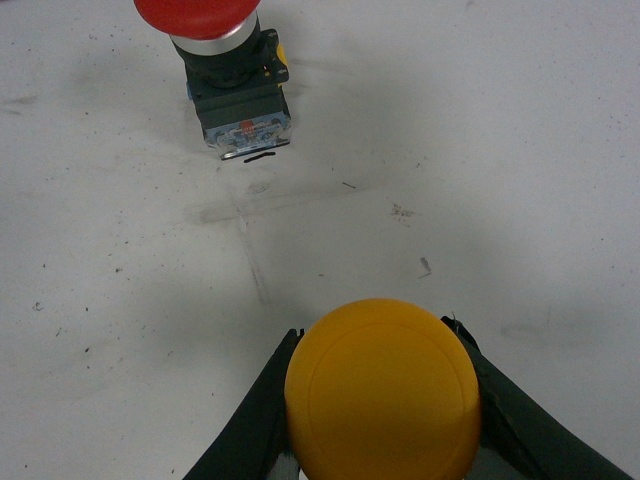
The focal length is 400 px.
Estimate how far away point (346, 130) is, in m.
0.185
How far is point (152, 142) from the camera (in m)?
0.187
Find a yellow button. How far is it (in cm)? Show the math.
Pixel: (383, 397)
Edges: (285, 389), (477, 389)
Apparent size = 477 − 285 = 192 px
Real size ≈ 3.6 cm
Depth = focal length × real size / apparent size = 400 × 3.6 / 192 = 7.5 cm
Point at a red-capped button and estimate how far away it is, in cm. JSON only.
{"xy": [192, 19], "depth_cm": 11.5}
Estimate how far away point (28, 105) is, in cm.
19.6
